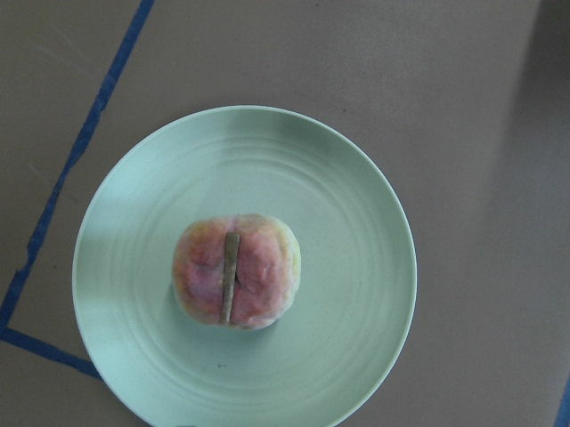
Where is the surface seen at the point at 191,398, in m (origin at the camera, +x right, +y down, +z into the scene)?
(-0.064, 0.126, 0.277)

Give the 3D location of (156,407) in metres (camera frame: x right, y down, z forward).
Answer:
(-0.085, 0.128, 0.269)

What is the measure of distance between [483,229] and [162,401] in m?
0.256

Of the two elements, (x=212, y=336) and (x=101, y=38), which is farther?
(x=101, y=38)

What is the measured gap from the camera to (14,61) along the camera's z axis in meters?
0.315

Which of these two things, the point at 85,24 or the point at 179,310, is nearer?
the point at 179,310

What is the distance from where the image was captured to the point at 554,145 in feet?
1.027

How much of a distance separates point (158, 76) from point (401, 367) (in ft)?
0.921

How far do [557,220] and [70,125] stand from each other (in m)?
0.372

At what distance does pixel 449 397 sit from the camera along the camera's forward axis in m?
0.292

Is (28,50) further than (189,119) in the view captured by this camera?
Yes

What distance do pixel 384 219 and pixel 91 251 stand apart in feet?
0.660

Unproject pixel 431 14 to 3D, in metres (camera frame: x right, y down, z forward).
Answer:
(0.114, -0.155, 0.323)

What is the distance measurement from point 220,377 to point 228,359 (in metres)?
0.013

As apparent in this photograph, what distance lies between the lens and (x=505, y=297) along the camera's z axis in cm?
30.1

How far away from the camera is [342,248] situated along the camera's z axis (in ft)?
0.969

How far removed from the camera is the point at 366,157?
284mm

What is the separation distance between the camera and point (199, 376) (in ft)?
0.930

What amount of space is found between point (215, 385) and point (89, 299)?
104 millimetres

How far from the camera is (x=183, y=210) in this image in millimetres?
297

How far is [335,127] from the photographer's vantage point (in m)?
0.312
